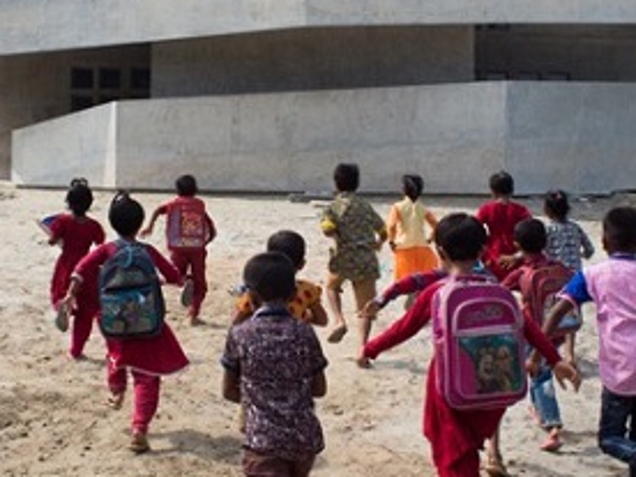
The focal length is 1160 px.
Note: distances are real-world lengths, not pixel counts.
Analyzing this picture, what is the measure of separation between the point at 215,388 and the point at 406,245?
1868mm

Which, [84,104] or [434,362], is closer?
[434,362]

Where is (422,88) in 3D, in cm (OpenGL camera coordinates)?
(170, 242, -1867)

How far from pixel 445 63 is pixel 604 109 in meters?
2.79

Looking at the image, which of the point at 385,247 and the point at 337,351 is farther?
the point at 385,247

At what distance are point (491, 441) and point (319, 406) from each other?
70.0 inches

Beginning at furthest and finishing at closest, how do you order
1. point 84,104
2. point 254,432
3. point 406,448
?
point 84,104 → point 406,448 → point 254,432

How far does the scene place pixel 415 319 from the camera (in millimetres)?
5077

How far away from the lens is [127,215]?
707cm

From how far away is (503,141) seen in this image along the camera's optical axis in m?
18.2

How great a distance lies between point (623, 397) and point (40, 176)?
18713 millimetres

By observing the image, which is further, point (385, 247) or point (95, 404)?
point (385, 247)

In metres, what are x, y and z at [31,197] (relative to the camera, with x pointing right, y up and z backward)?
(-4.98, 0.73, -20.30)

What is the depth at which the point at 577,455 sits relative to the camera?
23.6ft

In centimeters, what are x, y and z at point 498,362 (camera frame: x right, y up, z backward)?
(75, -51, -482)

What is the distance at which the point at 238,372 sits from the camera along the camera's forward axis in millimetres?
4864

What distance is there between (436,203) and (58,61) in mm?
11011

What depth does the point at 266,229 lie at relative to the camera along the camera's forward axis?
51.1 feet

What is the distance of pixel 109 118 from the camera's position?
2053 cm

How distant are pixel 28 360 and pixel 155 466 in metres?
2.67

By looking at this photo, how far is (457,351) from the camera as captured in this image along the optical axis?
4.83 m

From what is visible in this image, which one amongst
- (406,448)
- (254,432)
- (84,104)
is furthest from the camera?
(84,104)

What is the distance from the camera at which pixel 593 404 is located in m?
8.57
